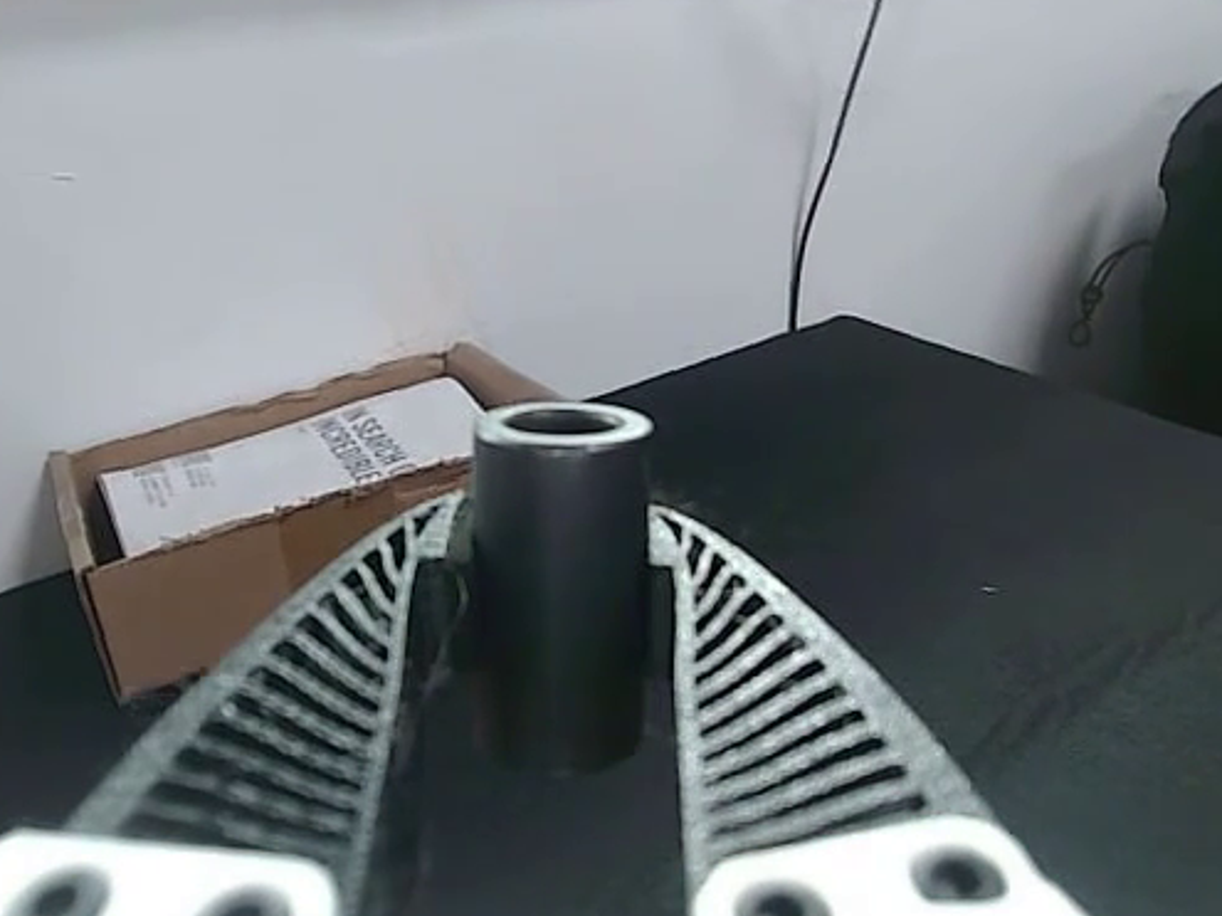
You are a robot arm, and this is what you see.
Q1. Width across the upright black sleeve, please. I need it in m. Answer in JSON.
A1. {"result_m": 0.020}

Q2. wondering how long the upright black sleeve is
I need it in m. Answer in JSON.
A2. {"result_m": 0.040}

